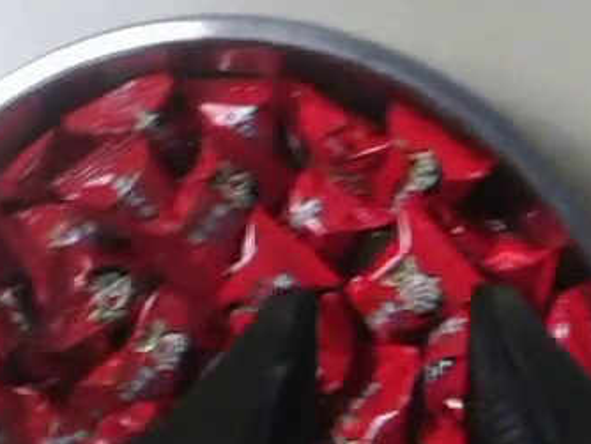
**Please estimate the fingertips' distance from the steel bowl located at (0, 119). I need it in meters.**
About 0.170 meters.

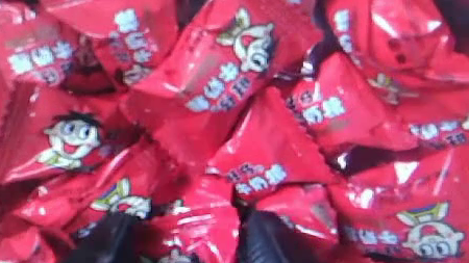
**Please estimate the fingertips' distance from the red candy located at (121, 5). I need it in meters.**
About 0.057 meters.

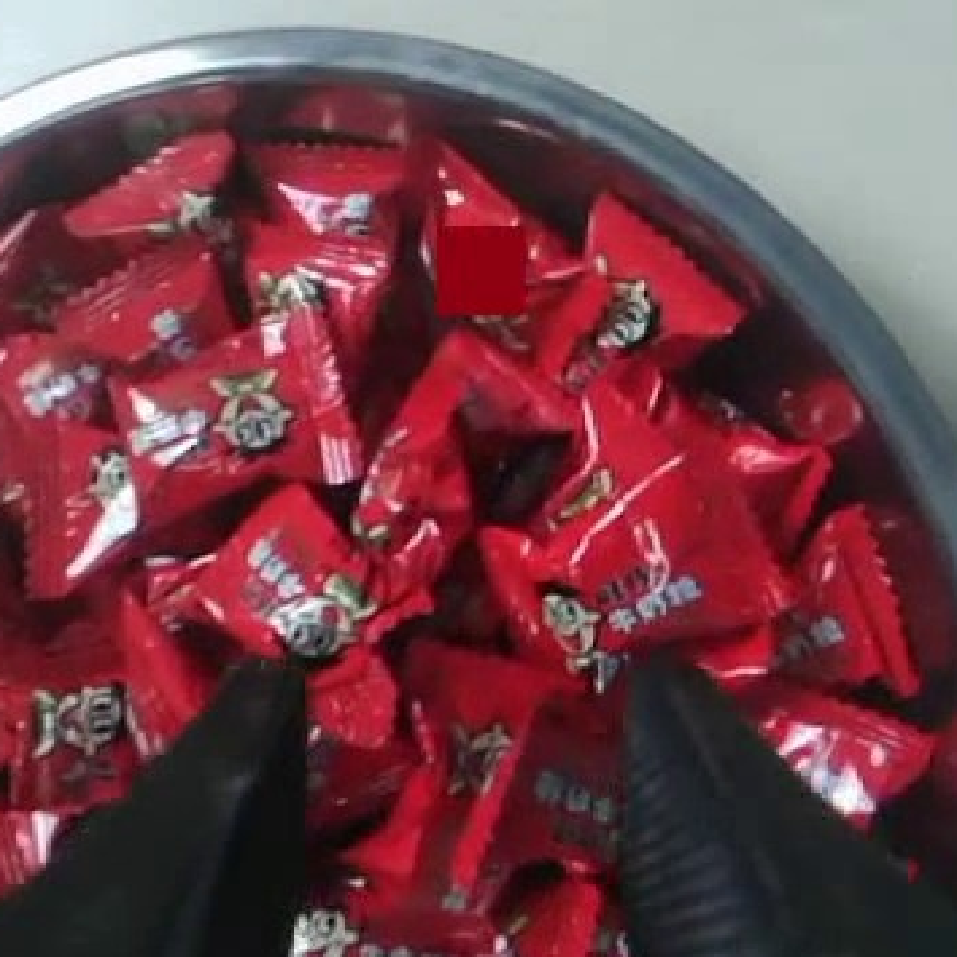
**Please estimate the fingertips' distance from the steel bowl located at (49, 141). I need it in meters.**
About 0.149 meters.

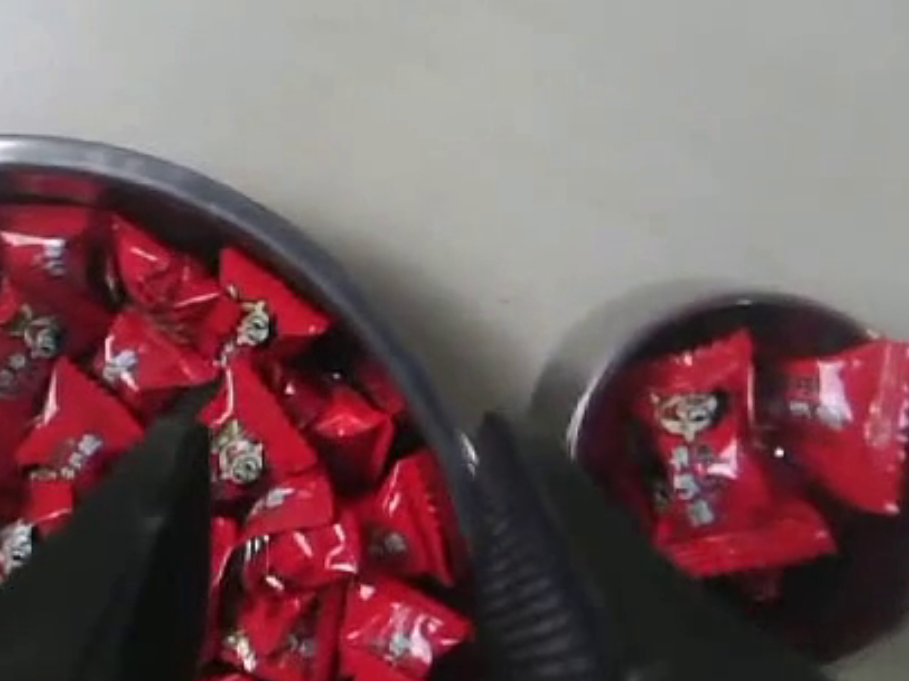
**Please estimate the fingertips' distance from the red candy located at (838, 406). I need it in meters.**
About 0.108 meters.

